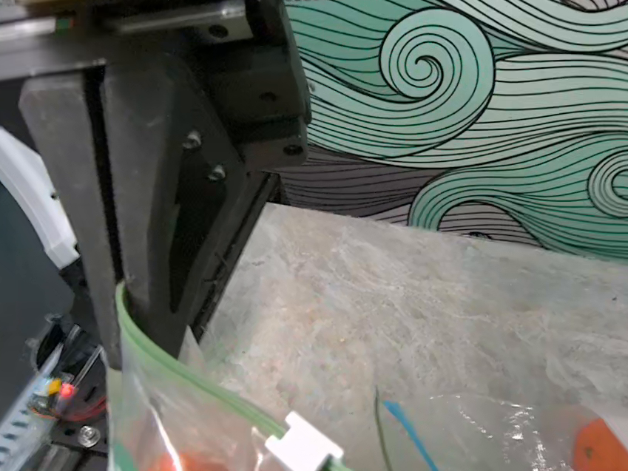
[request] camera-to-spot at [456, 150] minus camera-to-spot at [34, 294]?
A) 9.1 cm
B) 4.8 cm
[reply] A
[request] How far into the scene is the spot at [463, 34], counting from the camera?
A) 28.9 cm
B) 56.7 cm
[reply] B
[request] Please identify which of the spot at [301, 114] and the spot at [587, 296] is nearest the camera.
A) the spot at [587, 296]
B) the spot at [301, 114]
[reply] B
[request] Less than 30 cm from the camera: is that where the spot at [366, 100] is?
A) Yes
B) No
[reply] B
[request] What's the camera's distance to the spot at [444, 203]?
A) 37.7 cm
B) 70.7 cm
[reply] B
